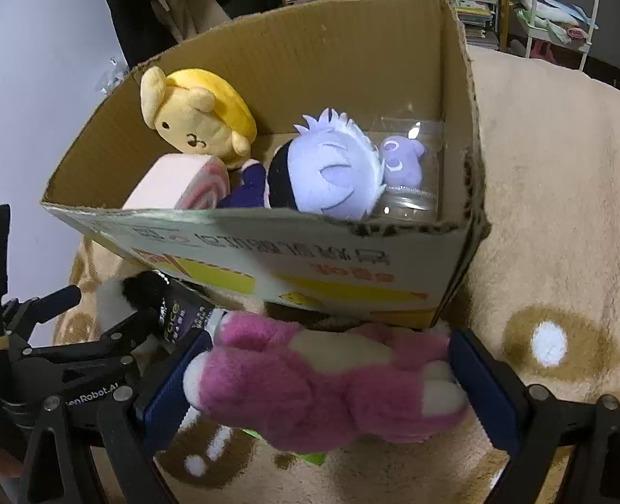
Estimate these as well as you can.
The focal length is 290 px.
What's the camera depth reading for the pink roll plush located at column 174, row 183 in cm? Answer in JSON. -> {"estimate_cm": 17.0}
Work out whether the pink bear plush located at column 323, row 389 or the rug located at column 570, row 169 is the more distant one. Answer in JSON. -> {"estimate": "rug"}
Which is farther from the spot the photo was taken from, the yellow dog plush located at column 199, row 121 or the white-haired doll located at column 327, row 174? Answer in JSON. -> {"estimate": "yellow dog plush"}
